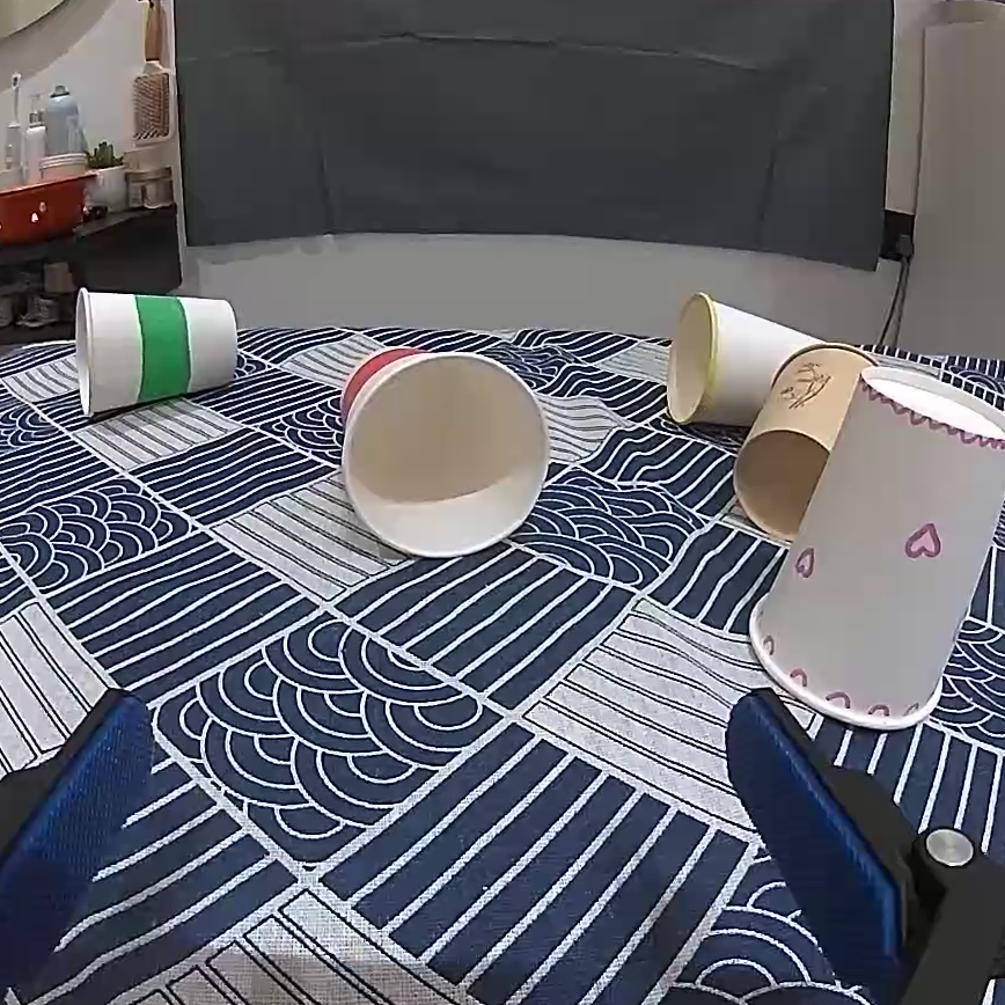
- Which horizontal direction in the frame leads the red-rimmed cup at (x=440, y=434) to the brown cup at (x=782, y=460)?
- right
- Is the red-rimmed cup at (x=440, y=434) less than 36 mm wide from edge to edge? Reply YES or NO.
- NO
